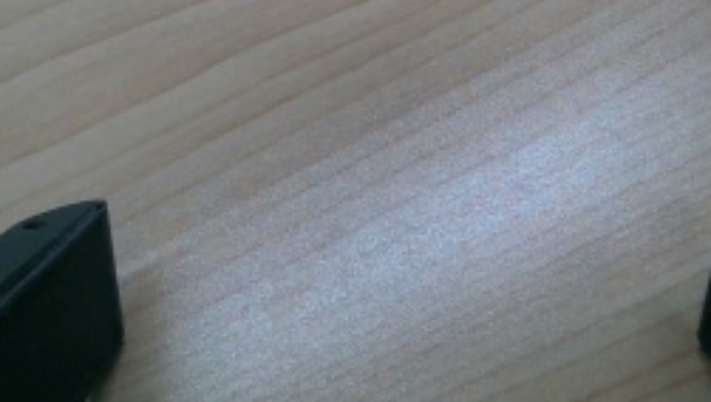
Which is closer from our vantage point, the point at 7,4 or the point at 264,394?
the point at 264,394

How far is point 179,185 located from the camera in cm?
11.1

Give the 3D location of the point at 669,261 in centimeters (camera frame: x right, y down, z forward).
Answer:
(5.4, 1.1, 10.6)

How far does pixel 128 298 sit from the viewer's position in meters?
0.103

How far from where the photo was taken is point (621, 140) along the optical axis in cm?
11.6

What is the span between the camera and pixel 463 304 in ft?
0.336

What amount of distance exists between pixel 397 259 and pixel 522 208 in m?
0.025

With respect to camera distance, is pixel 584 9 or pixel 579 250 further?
pixel 584 9

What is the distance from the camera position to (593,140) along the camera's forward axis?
0.116m

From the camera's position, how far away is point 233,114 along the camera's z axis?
0.117m

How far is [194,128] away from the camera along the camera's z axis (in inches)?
4.58

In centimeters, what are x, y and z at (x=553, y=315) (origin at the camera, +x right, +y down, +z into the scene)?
(3.3, 1.9, 10.2)

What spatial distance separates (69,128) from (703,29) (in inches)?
5.11

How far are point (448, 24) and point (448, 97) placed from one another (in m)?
0.018

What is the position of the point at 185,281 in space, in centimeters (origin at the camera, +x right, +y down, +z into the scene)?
(-2.9, 1.4, 10.4)

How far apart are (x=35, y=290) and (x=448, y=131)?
0.076m

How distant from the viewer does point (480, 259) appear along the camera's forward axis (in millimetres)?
106

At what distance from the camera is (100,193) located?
0.362 ft

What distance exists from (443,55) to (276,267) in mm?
55

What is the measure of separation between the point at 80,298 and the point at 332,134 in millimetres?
56

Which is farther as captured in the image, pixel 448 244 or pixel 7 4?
pixel 7 4
